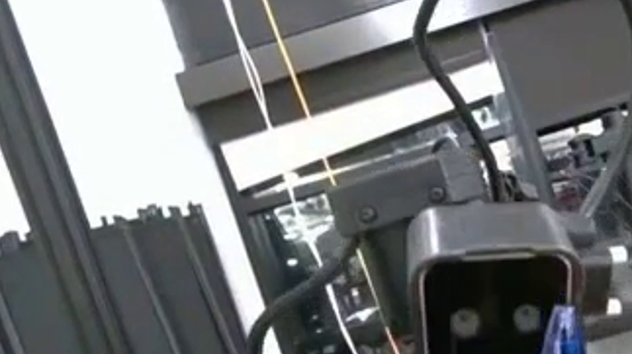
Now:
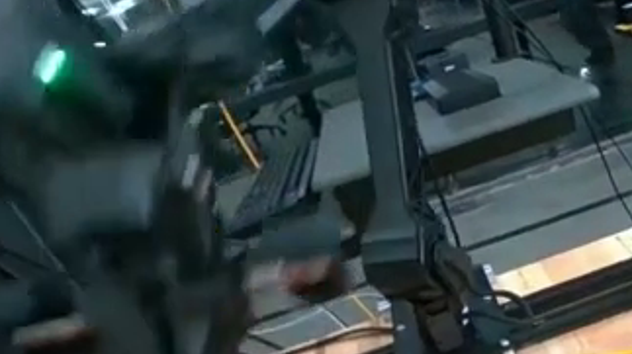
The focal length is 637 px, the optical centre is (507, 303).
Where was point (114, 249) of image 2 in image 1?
moved
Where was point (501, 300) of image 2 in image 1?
out of view
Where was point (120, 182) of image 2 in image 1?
moved
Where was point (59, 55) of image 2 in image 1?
moved
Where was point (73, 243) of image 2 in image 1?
moved
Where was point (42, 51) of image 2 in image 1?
moved
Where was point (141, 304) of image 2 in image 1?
moved
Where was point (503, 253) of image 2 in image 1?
out of view
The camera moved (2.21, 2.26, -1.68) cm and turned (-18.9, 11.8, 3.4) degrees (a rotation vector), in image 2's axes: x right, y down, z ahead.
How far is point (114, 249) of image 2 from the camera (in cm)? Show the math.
Same point in image 1: it moved, so can't triangulate
Depth by eye ≈ 28.3 cm
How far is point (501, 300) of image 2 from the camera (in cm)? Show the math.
Same point in image 1: out of view, so can't triangulate
Depth by eye ≈ 73.7 cm
